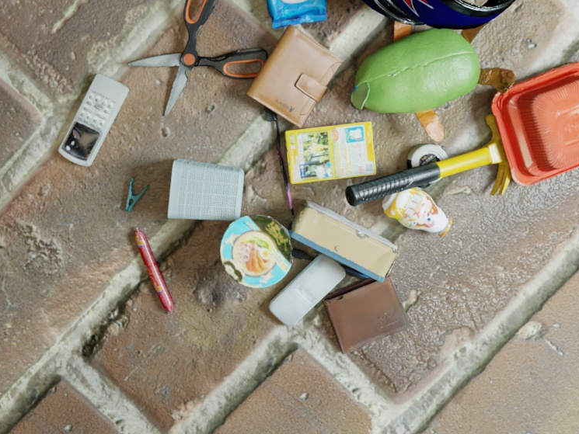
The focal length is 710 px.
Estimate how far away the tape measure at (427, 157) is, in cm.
114.9
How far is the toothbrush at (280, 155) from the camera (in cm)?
116.0
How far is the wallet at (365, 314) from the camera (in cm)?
116.2
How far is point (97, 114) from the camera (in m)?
1.143
